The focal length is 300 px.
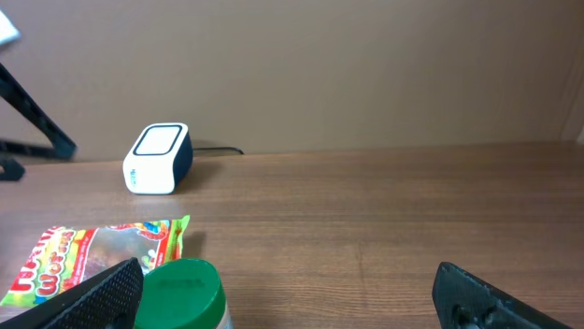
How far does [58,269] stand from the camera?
28.5cm

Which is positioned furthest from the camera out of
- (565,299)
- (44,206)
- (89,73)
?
(89,73)

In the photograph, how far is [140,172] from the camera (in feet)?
1.62

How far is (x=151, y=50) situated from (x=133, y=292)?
563mm

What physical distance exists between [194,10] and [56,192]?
0.41 meters

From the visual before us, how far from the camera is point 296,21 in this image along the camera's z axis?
1.711 feet

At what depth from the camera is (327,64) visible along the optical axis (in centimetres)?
55.3

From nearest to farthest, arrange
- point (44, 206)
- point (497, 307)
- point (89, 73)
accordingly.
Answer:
point (497, 307) < point (44, 206) < point (89, 73)

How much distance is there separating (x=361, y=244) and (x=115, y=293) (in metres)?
0.33

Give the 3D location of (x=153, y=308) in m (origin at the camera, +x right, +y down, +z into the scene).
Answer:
(-0.094, 0.099, 0.204)

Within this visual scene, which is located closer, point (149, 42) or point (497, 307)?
point (497, 307)

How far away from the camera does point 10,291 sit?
27.3 cm

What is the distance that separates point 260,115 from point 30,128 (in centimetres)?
49.3

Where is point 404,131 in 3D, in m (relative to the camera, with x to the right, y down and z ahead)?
(0.224, -0.066, 0.608)

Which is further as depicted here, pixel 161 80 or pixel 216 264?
pixel 161 80

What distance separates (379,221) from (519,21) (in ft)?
1.40

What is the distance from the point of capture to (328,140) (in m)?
0.62

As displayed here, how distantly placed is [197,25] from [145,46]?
10.8 cm

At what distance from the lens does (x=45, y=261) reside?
0.944 ft

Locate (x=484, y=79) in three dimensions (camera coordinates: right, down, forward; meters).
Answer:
(0.354, -0.156, 0.557)

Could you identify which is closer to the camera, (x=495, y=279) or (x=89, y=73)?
(x=495, y=279)

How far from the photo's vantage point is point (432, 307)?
289 mm

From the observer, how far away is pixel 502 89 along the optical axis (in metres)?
0.56
